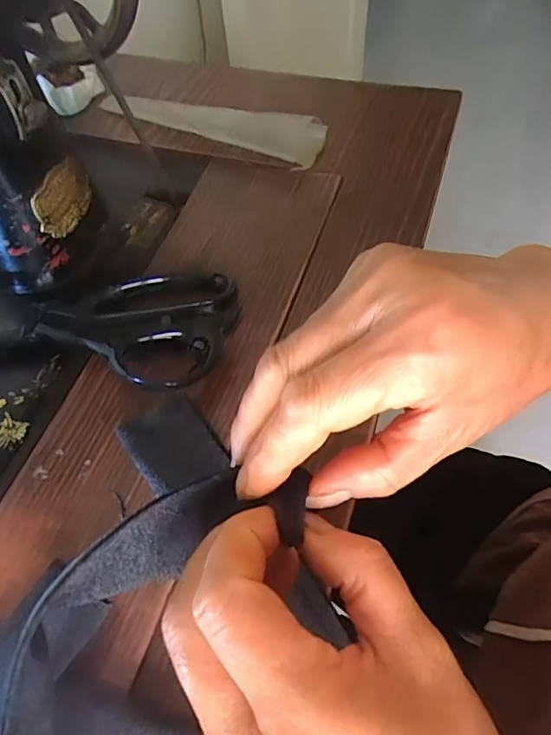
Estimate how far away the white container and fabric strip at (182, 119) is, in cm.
40.1
